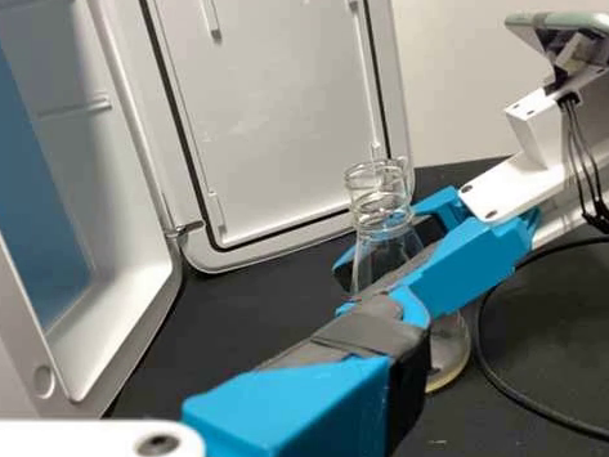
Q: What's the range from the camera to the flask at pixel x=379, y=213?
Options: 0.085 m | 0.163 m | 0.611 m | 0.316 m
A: 0.316 m
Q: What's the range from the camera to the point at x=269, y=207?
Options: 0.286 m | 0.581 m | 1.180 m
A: 0.581 m
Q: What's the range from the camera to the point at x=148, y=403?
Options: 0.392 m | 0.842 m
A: 0.392 m
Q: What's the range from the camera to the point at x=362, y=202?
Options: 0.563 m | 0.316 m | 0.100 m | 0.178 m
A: 0.316 m
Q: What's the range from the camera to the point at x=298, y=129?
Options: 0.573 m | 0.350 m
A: 0.573 m
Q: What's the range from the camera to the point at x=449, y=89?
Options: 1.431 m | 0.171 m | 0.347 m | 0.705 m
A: 0.705 m
